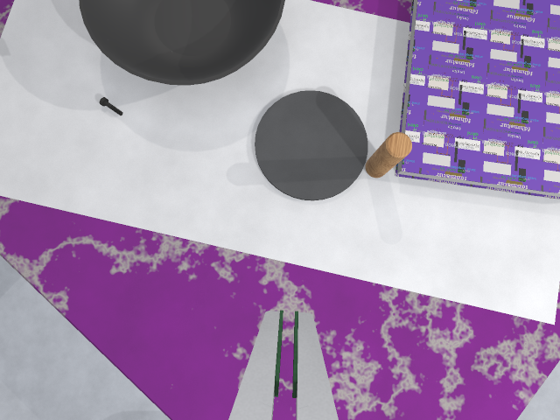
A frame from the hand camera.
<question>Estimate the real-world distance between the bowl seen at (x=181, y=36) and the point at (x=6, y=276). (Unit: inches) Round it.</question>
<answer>37</answer>
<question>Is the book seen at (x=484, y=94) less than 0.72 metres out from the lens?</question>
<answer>Yes</answer>
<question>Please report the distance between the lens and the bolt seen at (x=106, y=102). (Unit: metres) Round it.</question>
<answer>0.35</answer>
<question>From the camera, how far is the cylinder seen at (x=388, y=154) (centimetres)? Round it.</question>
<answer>29</answer>
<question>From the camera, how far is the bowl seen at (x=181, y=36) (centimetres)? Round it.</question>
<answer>37</answer>
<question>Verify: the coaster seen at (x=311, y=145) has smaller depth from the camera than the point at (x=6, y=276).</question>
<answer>Yes</answer>
